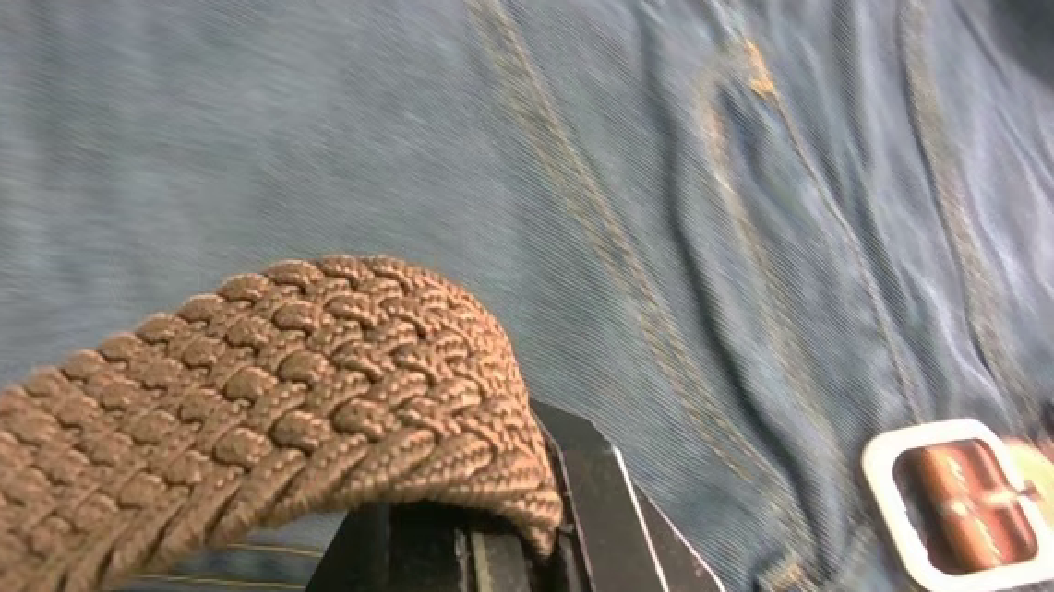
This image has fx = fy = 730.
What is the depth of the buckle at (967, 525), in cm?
19.1
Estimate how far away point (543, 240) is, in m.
0.181
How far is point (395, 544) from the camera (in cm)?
6.3
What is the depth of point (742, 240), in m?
0.203
